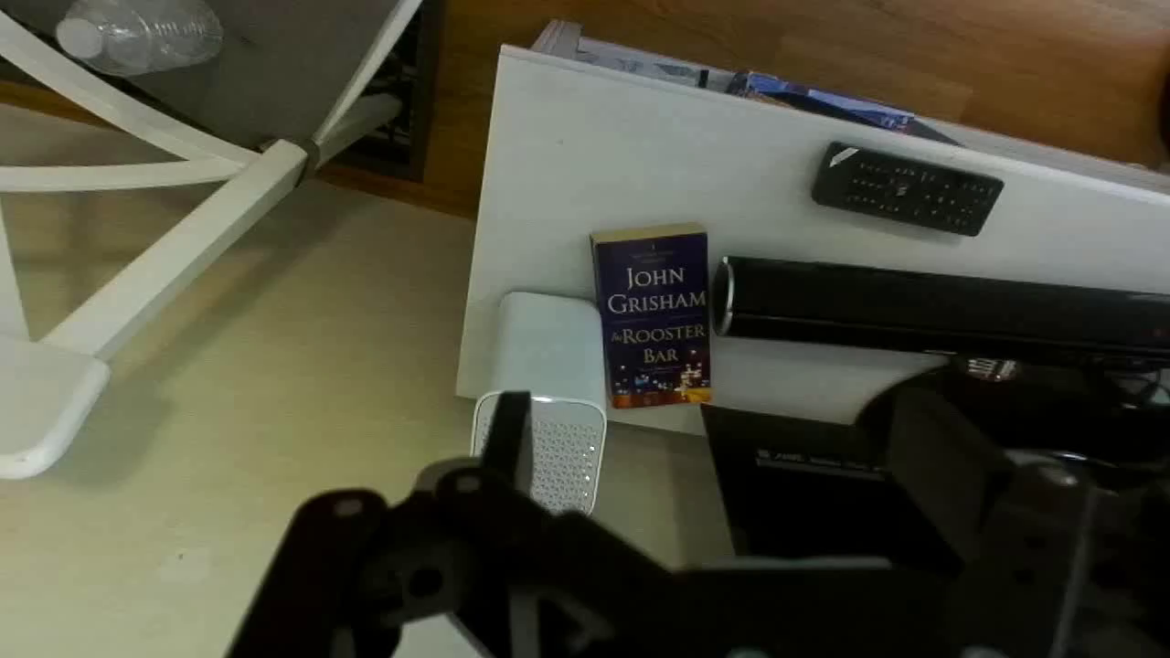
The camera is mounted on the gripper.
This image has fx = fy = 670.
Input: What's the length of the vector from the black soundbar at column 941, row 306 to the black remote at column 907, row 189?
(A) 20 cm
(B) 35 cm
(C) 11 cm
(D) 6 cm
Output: C
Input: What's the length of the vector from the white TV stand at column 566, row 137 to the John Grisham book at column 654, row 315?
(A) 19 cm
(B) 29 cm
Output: A
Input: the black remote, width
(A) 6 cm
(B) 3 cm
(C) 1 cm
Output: A
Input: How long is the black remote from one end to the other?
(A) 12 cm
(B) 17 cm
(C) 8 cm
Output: B
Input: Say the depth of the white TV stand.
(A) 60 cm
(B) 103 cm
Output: A
